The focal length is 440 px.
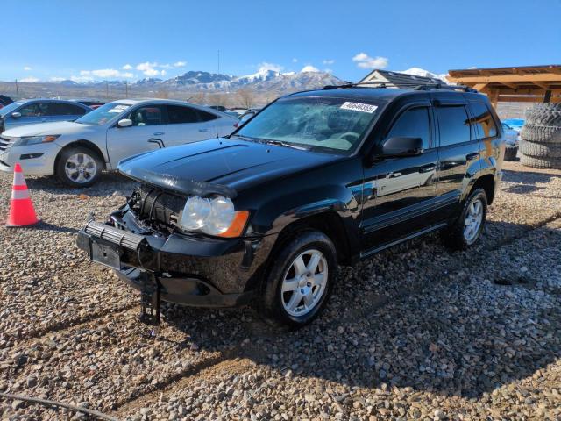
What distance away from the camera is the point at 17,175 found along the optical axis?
5.54 m

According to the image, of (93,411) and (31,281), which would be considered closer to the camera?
(93,411)

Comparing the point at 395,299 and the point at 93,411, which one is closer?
the point at 93,411

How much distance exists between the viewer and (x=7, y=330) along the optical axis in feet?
10.5

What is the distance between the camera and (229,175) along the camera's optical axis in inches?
119

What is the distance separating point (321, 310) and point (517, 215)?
499 cm

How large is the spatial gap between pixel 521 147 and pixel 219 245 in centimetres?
1255

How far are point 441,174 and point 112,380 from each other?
11.3ft

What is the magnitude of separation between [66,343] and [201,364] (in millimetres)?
998

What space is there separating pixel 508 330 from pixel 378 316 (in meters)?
1.01

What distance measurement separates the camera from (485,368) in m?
2.97

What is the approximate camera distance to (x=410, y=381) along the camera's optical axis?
283 centimetres

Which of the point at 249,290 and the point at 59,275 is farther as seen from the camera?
the point at 59,275

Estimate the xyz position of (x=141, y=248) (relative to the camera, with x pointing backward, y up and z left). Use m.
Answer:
(-2.84, -0.25, 0.90)

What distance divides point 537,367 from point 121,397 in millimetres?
2763

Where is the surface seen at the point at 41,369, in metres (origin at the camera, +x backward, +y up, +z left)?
(-2.82, -1.03, 1.55)

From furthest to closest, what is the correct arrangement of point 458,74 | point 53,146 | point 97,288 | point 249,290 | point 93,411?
point 458,74 → point 53,146 → point 97,288 → point 249,290 → point 93,411

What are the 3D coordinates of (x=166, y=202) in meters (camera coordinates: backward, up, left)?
(-3.16, 0.06, 0.83)

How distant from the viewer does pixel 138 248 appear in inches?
112

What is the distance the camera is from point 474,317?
365cm

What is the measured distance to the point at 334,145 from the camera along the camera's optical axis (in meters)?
3.71

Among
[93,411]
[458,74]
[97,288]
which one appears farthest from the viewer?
[458,74]

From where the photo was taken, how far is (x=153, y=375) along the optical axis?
2801 mm
